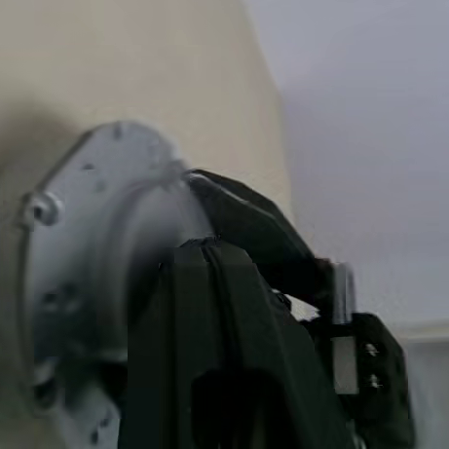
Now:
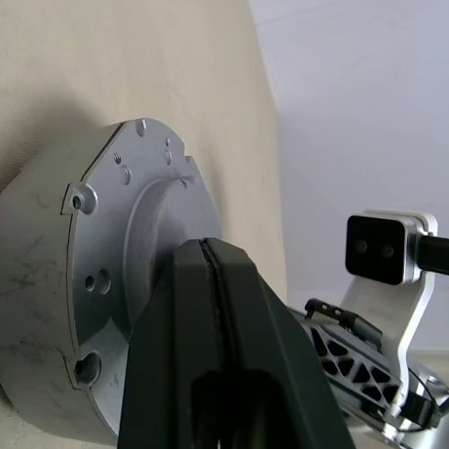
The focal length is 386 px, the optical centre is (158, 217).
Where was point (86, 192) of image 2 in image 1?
moved
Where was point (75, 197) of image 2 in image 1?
moved
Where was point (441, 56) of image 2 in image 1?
out of view
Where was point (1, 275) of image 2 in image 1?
moved
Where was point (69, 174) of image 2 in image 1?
moved
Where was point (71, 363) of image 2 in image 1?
moved
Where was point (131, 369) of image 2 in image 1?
on the gripper
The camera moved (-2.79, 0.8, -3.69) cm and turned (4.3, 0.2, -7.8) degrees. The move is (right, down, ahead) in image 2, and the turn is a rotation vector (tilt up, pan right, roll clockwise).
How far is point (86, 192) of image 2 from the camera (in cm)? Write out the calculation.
In image 1: it moved, so can't triangulate
Depth ≈ 8.7 cm
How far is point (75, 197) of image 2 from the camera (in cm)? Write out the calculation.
In image 1: it moved, so can't triangulate
Depth ≈ 8.6 cm
